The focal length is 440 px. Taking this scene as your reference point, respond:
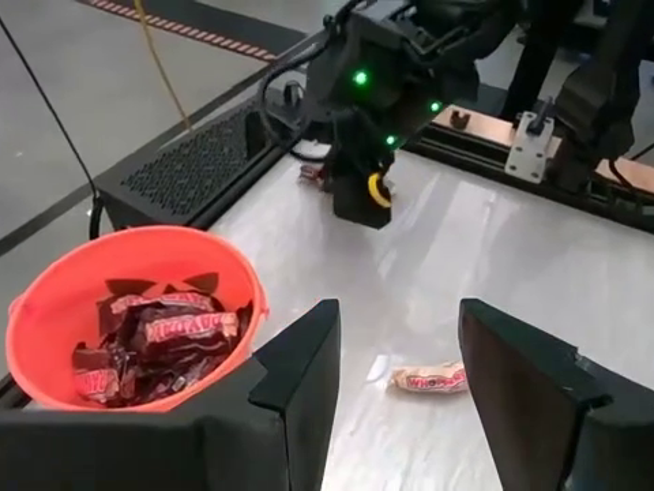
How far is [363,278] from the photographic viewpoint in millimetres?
486

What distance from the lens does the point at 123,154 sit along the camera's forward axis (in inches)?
77.88

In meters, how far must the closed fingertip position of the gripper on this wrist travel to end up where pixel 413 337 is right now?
0.344

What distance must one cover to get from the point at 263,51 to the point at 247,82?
0.415 meters

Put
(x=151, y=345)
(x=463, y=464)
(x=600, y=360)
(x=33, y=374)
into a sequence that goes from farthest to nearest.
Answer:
(x=600, y=360) > (x=463, y=464) > (x=151, y=345) > (x=33, y=374)

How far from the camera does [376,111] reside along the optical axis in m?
0.392

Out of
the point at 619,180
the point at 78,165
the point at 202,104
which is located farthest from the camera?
the point at 202,104

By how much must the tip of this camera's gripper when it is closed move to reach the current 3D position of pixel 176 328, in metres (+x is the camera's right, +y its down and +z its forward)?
(-0.117, 0.034, 0.190)

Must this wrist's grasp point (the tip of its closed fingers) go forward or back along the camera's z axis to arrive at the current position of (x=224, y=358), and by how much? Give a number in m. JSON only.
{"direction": "forward", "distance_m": 0.185}

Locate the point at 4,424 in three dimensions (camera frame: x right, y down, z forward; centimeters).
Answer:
(-2.5, 1.4, 3.6)

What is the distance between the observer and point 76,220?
168.7 cm

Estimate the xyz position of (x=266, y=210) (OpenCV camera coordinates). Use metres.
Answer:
(-0.074, -0.043, 0.553)

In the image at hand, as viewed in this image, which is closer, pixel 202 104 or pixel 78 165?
pixel 78 165

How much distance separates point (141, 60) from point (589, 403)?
2.964 meters

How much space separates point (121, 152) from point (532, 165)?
1850 millimetres

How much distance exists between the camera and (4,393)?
14.27 inches

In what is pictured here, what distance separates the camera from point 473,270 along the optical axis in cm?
50.3

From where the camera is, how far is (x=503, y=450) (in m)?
0.080

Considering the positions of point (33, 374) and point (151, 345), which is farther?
point (151, 345)

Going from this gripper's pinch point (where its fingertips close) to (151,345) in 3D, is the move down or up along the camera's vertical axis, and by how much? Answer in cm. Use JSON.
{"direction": "down", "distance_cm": 4.5}

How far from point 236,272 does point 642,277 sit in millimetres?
482

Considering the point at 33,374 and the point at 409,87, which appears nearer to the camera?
the point at 33,374

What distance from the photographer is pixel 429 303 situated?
46.7cm

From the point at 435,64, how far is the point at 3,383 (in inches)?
16.92

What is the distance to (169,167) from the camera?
39.48 inches

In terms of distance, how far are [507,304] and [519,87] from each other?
78.7cm

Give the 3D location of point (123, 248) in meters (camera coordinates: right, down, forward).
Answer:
(-0.150, 0.003, 0.337)
